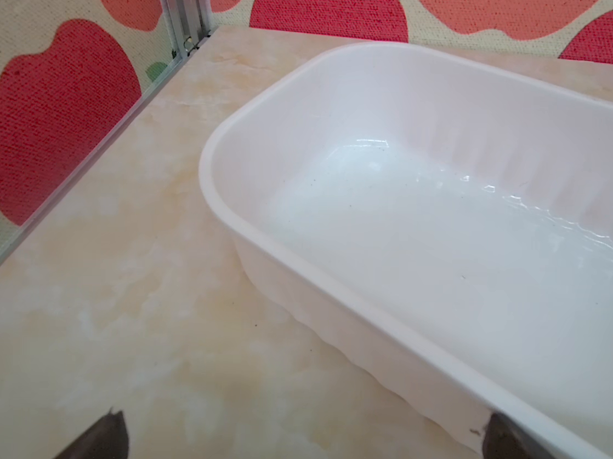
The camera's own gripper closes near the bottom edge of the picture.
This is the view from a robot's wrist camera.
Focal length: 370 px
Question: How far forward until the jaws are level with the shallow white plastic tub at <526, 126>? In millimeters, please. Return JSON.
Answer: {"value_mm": 141}

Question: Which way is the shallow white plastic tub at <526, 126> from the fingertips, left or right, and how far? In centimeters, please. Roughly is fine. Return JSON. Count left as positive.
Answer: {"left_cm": -12}

